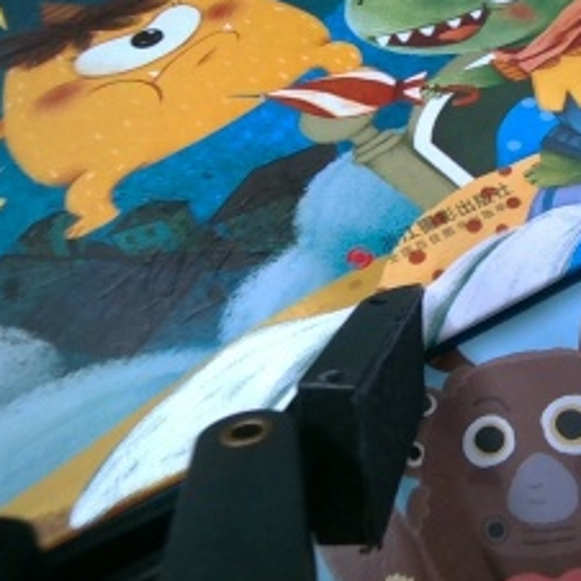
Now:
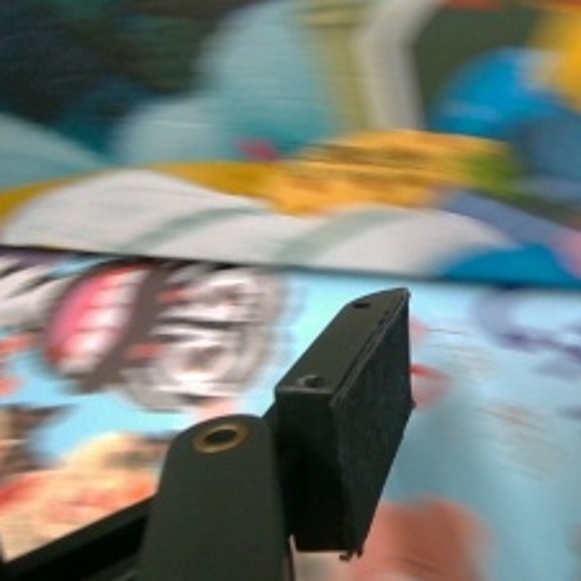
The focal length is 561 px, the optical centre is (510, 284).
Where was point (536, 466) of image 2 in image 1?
hidden
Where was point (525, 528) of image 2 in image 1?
hidden
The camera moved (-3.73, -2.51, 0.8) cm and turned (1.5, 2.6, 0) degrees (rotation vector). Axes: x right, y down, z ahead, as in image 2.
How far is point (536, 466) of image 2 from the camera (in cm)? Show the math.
Match in image 1: hidden, so can't triangulate
Depth ≈ 10.7 cm
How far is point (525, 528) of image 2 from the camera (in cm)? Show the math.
Match in image 1: hidden, so can't triangulate
Depth ≈ 10.1 cm
